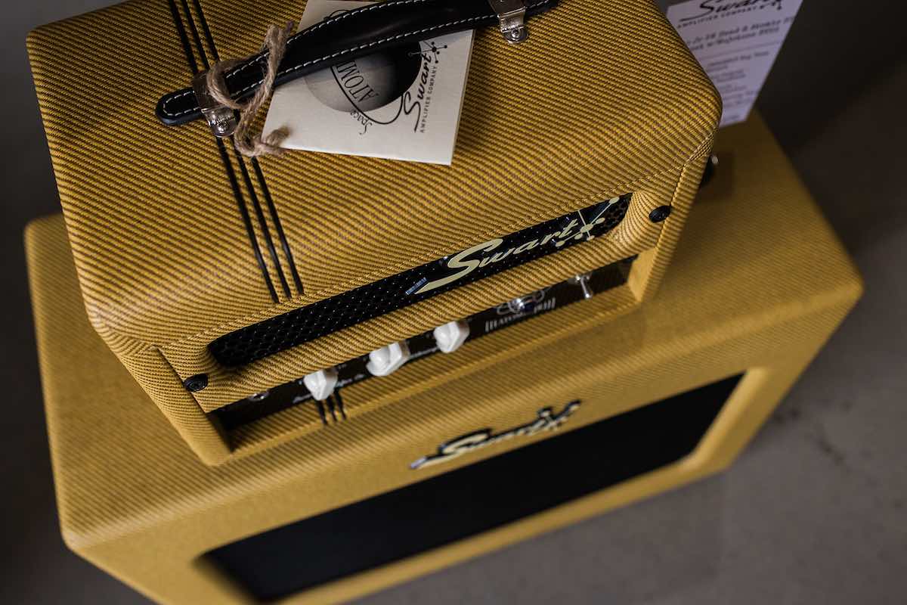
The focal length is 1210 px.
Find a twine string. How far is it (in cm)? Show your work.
Location: (257, 100)
Endpoints: (246, 156), (270, 26)
Apparent span = √((270 - 246)² + (156 - 26)²) = 132 px
Real span ≈ 7.7 cm
Distance = focal length × real span / apparent span = 1210 × 7.7 / 132 = 70.6 cm
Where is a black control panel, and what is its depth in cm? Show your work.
Location: (425, 345)
Endpoints: (222, 424), (632, 262)
Apparent span = √((632 - 222)² + (424 - 262)²) = 441 px
Real span ≈ 32.0 cm
Distance = focal length × real span / apparent span = 1210 × 32.0 / 441 = 87.8 cm
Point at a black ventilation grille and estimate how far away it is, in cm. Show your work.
Location: (414, 285)
Endpoints: (215, 358), (629, 205)
Apparent span = √((629 - 215)² + (358 - 205)²) = 441 px
Real span ≈ 28.0 cm
Distance = focal length × real span / apparent span = 1210 × 28.0 / 441 = 76.8 cm
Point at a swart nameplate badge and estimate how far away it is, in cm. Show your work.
Location: (496, 438)
Endpoints: (409, 465), (577, 407)
Apparent span = √((577 - 409)² + (465 - 407)²) = 178 px
Real span ≈ 14.6 cm
Distance = focal length × real span / apparent span = 1210 × 14.6 / 178 = 99.2 cm
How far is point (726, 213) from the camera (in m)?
0.998
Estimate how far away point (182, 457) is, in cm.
91.0
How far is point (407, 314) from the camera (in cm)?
79.0
